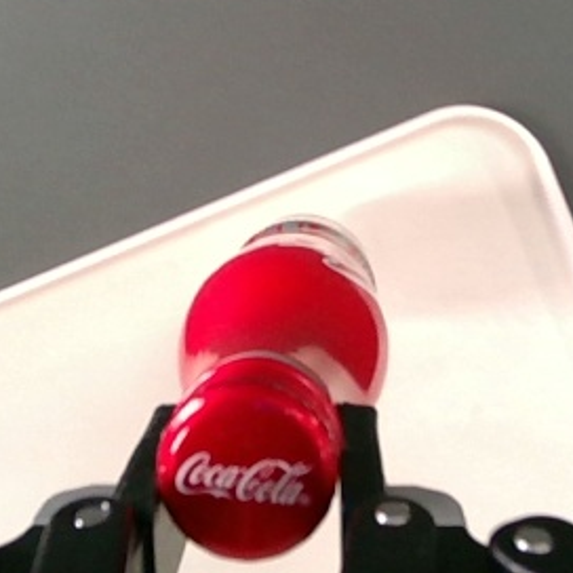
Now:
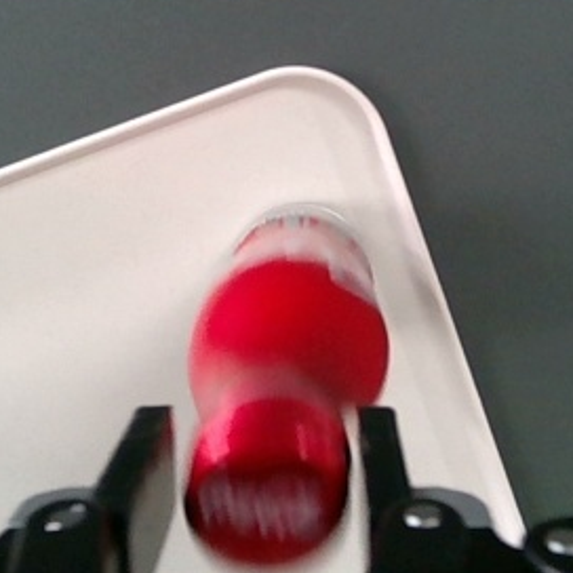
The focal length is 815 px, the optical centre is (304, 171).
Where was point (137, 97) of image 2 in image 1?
[317, 141]
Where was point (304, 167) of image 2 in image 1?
[471, 196]
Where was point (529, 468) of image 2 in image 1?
out of view
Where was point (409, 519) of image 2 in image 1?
on the gripper
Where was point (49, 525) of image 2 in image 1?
on the gripper
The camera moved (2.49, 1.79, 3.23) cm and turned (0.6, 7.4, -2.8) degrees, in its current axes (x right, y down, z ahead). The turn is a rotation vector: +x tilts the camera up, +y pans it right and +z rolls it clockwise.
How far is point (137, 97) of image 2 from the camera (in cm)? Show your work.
Same point in image 1: (317, 141)
Lens distortion: small
Corrected for the turn = (317, 141) rotated by (-0.6, -7.4, 2.8) degrees = (213, 147)
Shift in x = 213 - 137 = 76 px
Pixels from centre = 213 - 304 = -91 px
Depth = (focal length × move right - pixels from centre × move ahead) / shift = (815 × 2.49 - (-91) × 3.23) / 76 = (2029.35 - (-293.93)) / 76 = 2323.28 / 76 = 30.6 cm
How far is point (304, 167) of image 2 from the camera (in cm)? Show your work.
Same point in image 1: (471, 196)
Lens distortion: small
Corrected for the turn = (471, 196) rotated by (-0.6, -7.4, 2.8) degrees = (362, 209)
Shift in x = 362 - 304 = 58 px
Pixels from centre = 362 - 304 = 58 px
Depth = (focal length × move right - pixels from centre × move ahead) / shift = (815 × 2.49 - 58 × 3.23) / 58 = (2029.35 - 187.34) / 58 = 1842.01 / 58 = 31.8 cm
